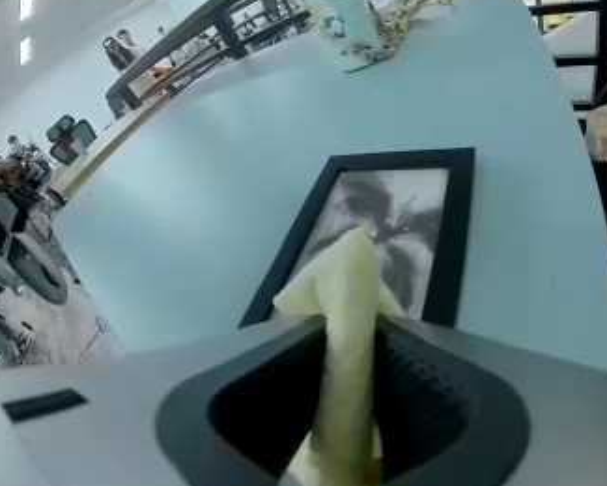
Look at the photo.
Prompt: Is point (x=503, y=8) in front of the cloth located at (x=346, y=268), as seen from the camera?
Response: no

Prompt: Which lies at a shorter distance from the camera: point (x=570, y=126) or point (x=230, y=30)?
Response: point (x=570, y=126)

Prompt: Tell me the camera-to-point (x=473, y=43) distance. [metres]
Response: 0.239 m

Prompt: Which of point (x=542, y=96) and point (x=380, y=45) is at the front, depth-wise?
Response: point (x=542, y=96)

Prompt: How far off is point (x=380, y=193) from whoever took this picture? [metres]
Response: 0.178 m

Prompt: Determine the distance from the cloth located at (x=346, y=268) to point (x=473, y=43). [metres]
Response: 0.334 m

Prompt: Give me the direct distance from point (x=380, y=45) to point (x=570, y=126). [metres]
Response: 0.272 m

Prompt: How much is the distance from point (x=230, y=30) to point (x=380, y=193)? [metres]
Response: 1.291 m

